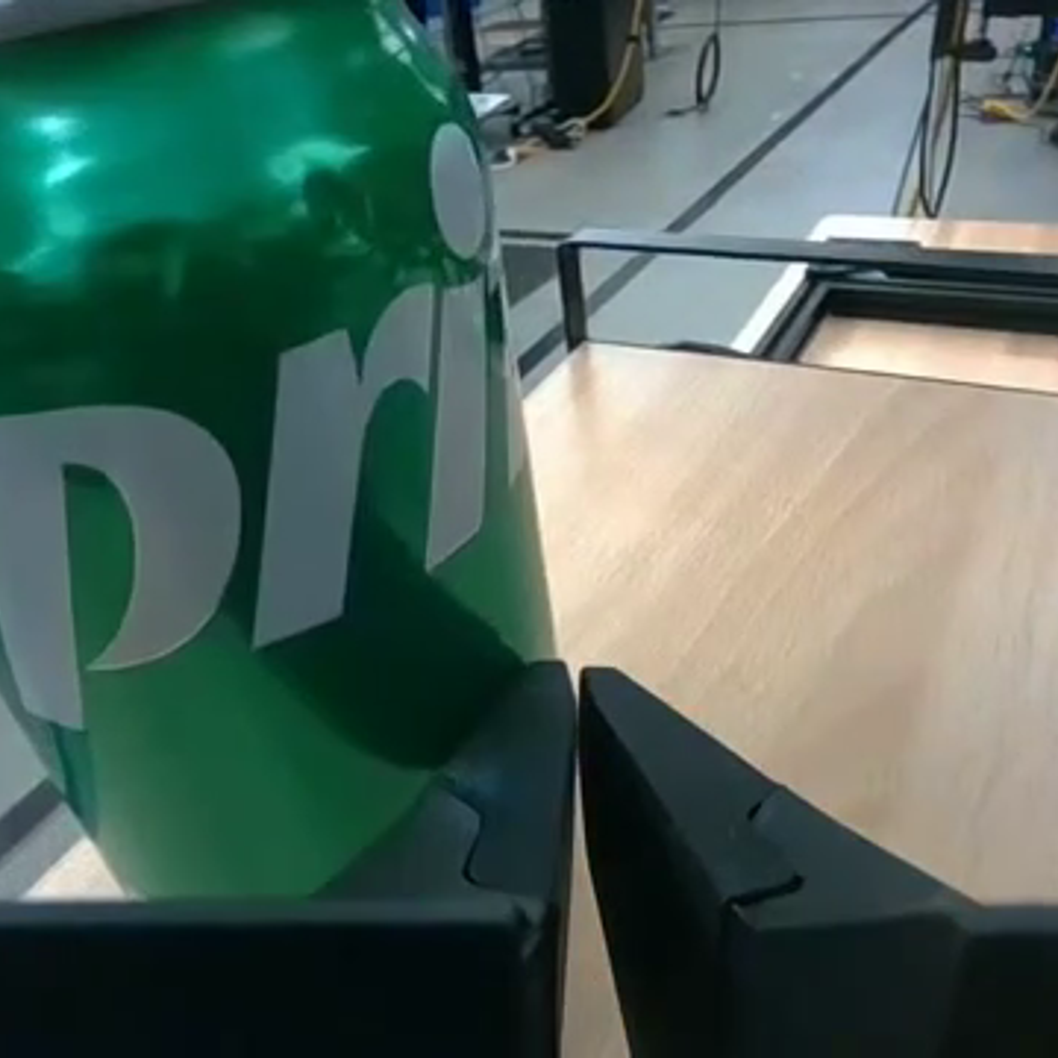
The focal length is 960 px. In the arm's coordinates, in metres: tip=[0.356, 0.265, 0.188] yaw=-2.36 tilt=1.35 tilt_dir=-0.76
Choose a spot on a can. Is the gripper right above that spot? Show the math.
Can: at (154, 442)
Where the gripper would land: (611, 938)
Gap right in the picture: about -0.030 m
Gap up in the picture: about -0.014 m, ignoring height (the point only appears above the landing spot because of the viewpoint)
Picture right, in the arm's axes = (cos(yaw), sin(yaw)) = (cos(-2.36), sin(-2.36)) = (-0.710, -0.704)
Picture up, in the arm's axes = (-sin(yaw), cos(yaw)) = (0.704, -0.710)
Move = gap right * picture right + gap up * picture up = -0.030 * (-0.710, -0.704) + (-0.014) * (0.704, -0.710) = (0.011, 0.031) m
Goal = tip + move = (0.356, 0.265) + (0.011, 0.031) = (0.367, 0.296) m
Distance to move = sqrt(0.011^2 + 0.031^2) = 0.033 m
Lined up (within 0.02 m)? 0.033 >= 0.02, so no
